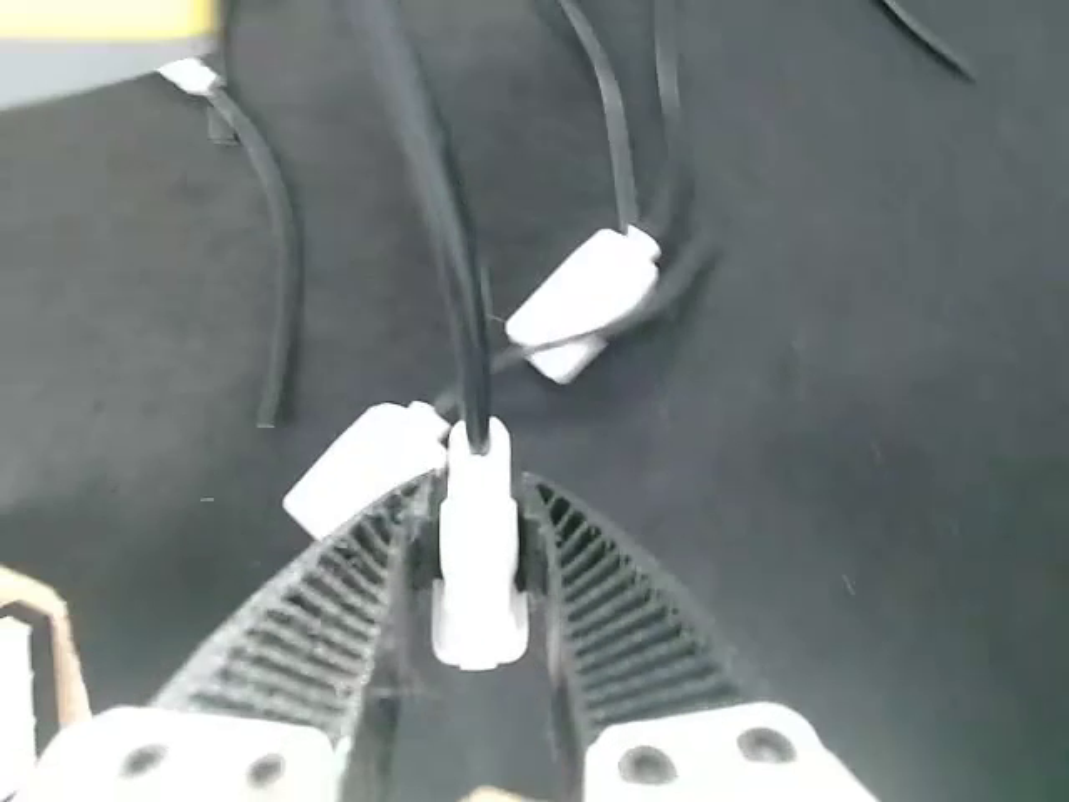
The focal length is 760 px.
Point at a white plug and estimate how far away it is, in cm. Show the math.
Position in the image: (476, 583)
Edges: (440, 547), (519, 541)
Apparent size = √((519 − 440)² + (547 − 541)²) = 79 px
Real size ≈ 1.2 cm
Distance = focal length × real size ÷ apparent size = 760 × 1.2 ÷ 79 = 11.5 cm
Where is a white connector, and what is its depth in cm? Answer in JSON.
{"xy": [585, 294], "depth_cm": 24.8}
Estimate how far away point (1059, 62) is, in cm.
26.9
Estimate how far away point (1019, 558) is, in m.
0.260
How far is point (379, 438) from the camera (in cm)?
25.1
